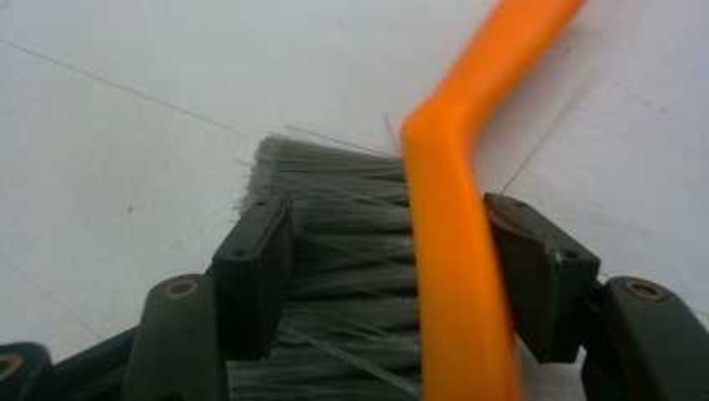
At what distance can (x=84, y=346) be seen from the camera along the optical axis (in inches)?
5.21

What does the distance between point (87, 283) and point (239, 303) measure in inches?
4.33

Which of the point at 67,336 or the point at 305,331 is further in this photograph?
the point at 67,336

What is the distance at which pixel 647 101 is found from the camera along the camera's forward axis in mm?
115

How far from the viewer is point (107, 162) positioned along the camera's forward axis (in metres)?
0.16

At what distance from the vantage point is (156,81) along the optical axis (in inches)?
6.68

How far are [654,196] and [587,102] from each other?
0.117 feet

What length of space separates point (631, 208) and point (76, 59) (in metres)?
0.25

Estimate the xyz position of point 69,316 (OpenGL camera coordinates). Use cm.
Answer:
(-10.9, -4.5, -13.8)

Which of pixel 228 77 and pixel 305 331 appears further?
pixel 228 77

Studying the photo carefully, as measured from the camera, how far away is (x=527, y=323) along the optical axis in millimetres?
73

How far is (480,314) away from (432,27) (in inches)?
4.61

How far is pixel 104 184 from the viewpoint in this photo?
156mm

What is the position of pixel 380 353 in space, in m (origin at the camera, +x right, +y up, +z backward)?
(0.007, -0.038, -0.090)

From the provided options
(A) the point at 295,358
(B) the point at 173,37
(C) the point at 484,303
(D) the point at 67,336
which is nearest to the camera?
(C) the point at 484,303

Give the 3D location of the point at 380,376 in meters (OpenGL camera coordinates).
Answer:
(0.007, -0.043, -0.089)

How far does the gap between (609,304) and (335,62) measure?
0.13 metres

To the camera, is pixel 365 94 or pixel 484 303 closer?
pixel 484 303

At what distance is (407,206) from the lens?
0.10 metres

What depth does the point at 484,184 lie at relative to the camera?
0.389ft

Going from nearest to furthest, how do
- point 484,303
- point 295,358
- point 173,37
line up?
point 484,303 < point 295,358 < point 173,37

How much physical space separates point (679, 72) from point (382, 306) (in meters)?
0.12

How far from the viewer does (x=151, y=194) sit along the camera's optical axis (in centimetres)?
14.9
